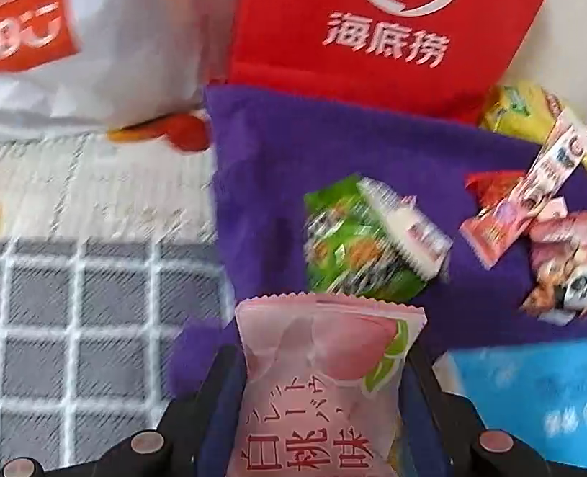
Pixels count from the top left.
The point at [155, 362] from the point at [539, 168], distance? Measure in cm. 26.6
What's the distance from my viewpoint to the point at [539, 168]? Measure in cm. 26.5
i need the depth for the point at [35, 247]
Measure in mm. 219
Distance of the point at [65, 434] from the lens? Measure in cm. 17.0
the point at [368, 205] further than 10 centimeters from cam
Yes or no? yes
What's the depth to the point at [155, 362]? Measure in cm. 20.2
